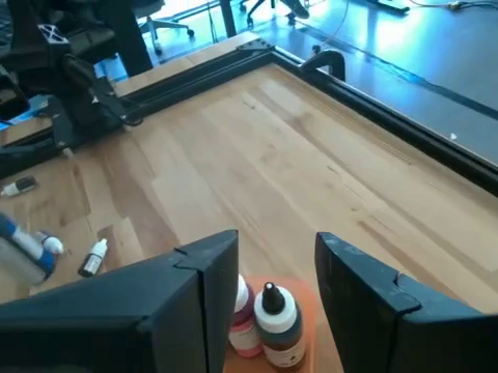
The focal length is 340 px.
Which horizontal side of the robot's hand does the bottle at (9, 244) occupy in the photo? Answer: left
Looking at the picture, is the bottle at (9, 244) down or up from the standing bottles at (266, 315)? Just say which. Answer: up
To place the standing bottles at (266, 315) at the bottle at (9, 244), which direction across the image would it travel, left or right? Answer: left
